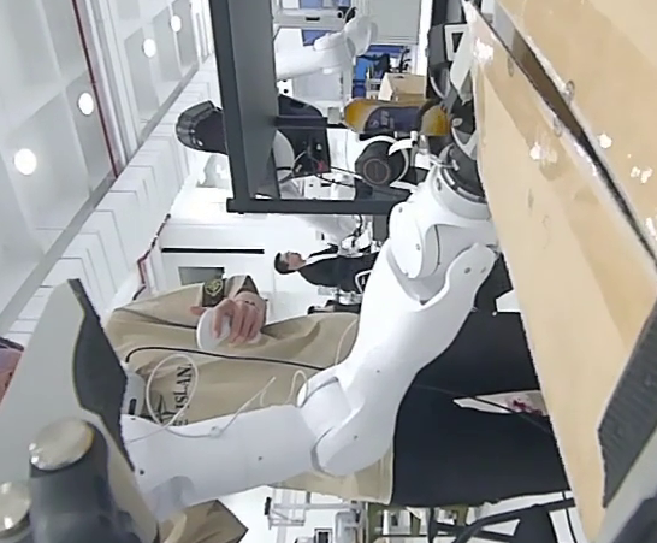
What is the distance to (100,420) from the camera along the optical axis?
9.0cm

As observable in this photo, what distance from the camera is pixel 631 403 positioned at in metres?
0.086

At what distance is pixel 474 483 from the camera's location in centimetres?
105.4

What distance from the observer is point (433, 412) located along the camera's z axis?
1.076 m

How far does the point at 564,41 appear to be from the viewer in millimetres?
183

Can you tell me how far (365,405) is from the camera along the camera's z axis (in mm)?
673

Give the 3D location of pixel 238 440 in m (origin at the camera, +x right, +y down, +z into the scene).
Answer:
(-0.105, 0.197, 0.694)

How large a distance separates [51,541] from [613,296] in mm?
141

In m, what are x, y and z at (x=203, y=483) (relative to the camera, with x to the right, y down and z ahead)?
(-0.142, 0.241, 0.689)

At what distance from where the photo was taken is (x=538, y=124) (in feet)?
0.742

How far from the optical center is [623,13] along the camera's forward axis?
14.4 centimetres

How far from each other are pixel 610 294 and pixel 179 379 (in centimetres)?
94.0

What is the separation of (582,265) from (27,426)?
15.5 centimetres

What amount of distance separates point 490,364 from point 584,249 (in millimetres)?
983

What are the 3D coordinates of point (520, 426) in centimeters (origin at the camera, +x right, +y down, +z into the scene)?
(34.5, 30.4, 108.1)

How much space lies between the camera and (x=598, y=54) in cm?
15.8
